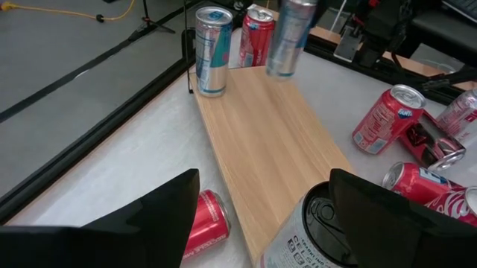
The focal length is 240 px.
Input: From the hand camera, give the silver-blue can at x=212, y=17's vertical offset from the gripper centerline. Use cm. Tell me briefly.
Output: It's 9.7 cm up.
Input: How far across, left or right, is the dark can at x=436, y=149 from the jaws? Use cm. Tell me briefly.
Output: 32.5 cm right, more or less.
Input: In this picture, how far from the camera is the red can at x=396, y=110? Use cm. Tell me briefly.
Output: About 36.9 cm.
Input: how much to nudge the hand left or right for the silver-blue can at x=212, y=17
Use cm. Tell me briefly.
Output: From here, 5.0 cm left.
Input: What is the forward (approach-axis) distance from the jaw tips to the dark can at x=436, y=149? Use cm. Tell me briefly.
Output: 28.2 cm.
